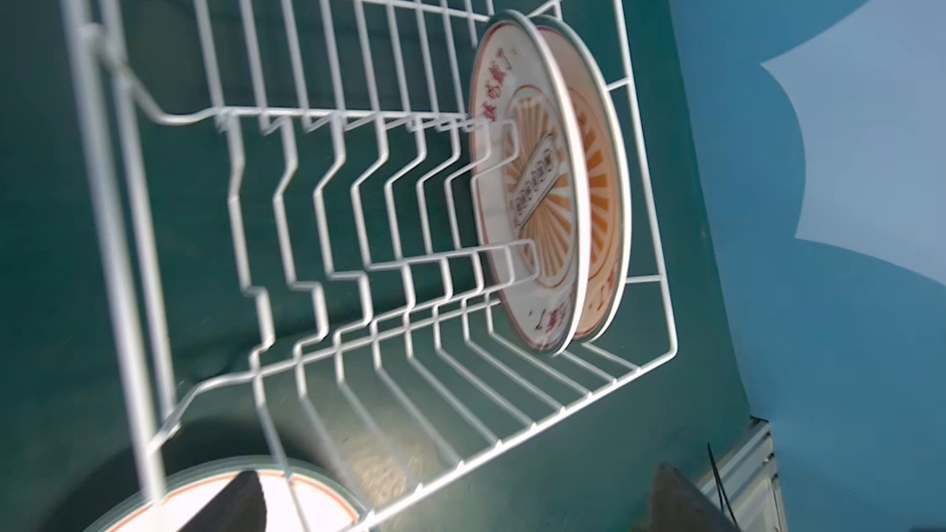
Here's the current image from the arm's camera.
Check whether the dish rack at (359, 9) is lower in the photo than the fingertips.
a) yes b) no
b)
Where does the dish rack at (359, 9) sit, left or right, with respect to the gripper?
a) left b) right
a)
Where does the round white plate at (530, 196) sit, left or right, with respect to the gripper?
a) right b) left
a)
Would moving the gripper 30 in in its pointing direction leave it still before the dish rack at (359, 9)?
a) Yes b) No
b)
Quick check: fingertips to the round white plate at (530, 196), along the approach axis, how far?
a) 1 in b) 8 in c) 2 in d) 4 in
b)
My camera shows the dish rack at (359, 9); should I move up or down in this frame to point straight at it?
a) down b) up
b)
